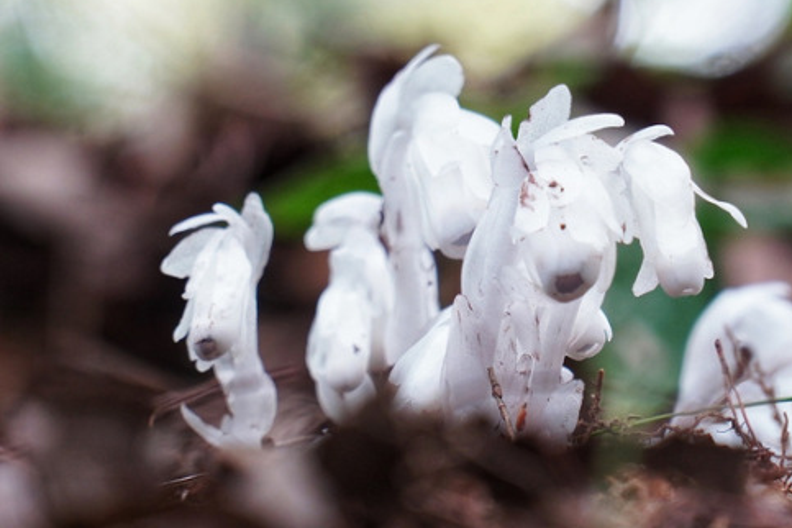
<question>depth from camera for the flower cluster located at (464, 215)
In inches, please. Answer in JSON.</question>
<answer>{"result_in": 12.1}</answer>
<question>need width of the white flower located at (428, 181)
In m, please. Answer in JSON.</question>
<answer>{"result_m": 0.023}</answer>
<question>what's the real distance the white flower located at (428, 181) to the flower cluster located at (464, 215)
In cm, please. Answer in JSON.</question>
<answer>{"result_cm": 1.1}</answer>
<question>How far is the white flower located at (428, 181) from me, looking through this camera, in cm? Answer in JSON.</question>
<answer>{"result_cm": 31.3}</answer>
